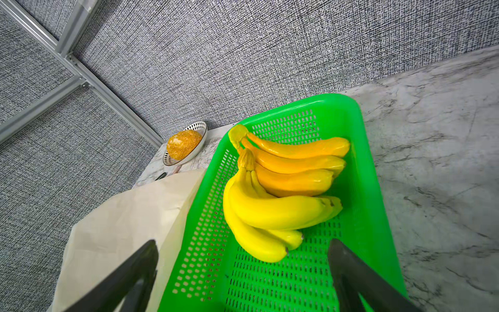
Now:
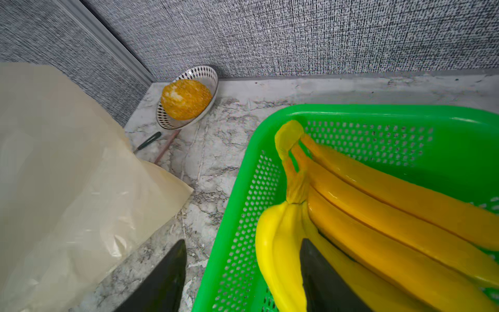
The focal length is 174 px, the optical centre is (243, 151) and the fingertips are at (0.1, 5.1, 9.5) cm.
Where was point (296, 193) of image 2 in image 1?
[242, 160]
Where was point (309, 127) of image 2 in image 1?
[255, 131]
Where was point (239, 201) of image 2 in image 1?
[210, 179]
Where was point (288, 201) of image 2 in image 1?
[239, 168]
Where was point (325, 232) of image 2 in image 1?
[269, 189]
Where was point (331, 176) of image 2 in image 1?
[269, 155]
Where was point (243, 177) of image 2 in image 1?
[213, 164]
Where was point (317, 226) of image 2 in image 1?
[264, 187]
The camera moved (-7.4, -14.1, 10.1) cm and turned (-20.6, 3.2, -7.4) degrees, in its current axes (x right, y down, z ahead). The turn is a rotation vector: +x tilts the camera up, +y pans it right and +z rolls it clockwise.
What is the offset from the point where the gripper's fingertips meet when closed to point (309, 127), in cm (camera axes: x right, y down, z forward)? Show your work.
Match in image 1: (255, 131)
Lens distortion: small
Corrected for the turn = (255, 131) rotated by (20.6, -3.2, 7.4) degrees = (253, 63)
Shift in y = 63 - 127 = -64 px
Pixels from centre = 63 - 151 = -88 px
Depth = (focal length × move down - pixels from centre × move ahead) / shift = (174 × (-14.1) - (-88) × 10.1) / (-64) = (-2453.4 - (-888.8)) / (-64) = -1564.6 / (-64) = 24.4 cm
Right of the camera ≈ 9.3 cm
Down from the camera ≈ -3.2 cm
From the fingertips = (right, down, depth) - fingertips = (9.3, -3.2, 24.4) - (0.1, 5.1, 9.5) = (9.2, -8.3, 14.9) cm
Between the fingers? no
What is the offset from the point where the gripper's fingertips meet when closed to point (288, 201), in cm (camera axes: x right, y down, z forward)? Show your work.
Match in image 1: (239, 168)
Lens distortion: small
Corrected for the turn = (239, 168) rotated by (20.6, -3.2, 7.4) degrees = (231, 103)
Shift in y = 103 - 201 = -98 px
Pixels from centre = 103 - 151 = -48 px
Depth = (focal length × move down - pixels from centre × move ahead) / shift = (174 × (-14.1) - (-48) × 10.1) / (-98) = (-2453.4 - (-484.8)) / (-98) = -1968.6 / (-98) = 20.1 cm
Right of the camera ≈ 5.1 cm
Down from the camera ≈ 5.4 cm
From the fingertips = (right, down, depth) - fingertips = (5.1, 5.4, 20.1) - (0.1, 5.1, 9.5) = (5.0, 0.3, 10.6) cm
Between the fingers? no
